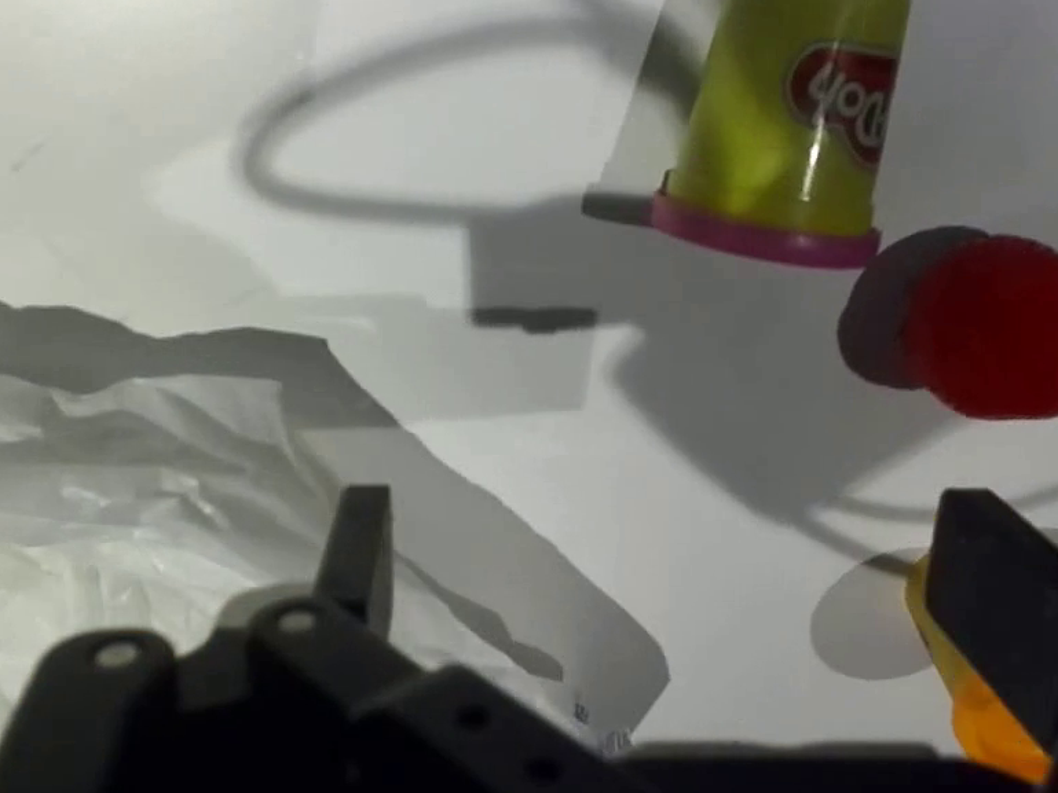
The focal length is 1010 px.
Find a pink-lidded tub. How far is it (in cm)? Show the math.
Pixel: (776, 118)
Edges: (693, 105), (887, 130)
Apparent size = sqrt((887 - 693)^2 + (130 - 105)^2) = 196 px
Real size: about 4.0 cm
Distance = focal length * real size / apparent size = 1010 * 4.0 / 196 = 20.6 cm
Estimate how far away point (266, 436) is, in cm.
23.8
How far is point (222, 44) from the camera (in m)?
0.233
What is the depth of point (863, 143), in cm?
20.7
